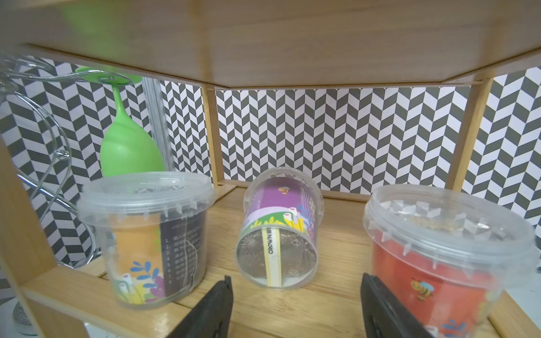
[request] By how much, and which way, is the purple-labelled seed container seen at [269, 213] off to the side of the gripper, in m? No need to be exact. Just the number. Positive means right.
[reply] -0.01
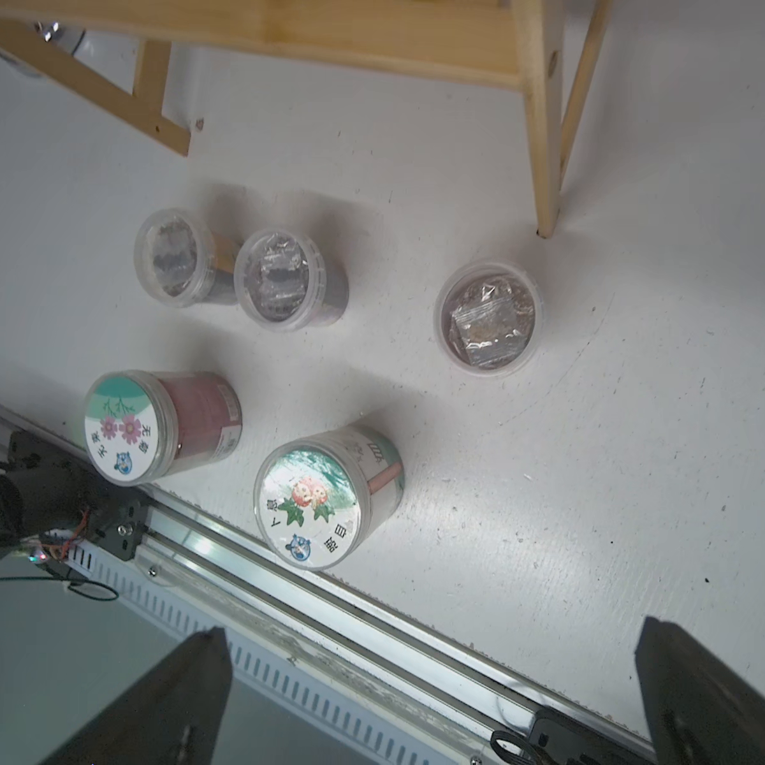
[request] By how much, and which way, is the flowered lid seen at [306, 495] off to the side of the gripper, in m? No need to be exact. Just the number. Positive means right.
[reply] -0.07
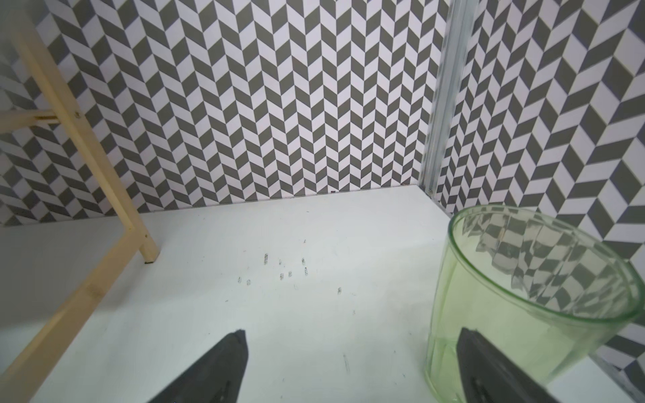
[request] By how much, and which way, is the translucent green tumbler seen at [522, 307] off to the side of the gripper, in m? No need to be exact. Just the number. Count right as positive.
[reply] 0.08
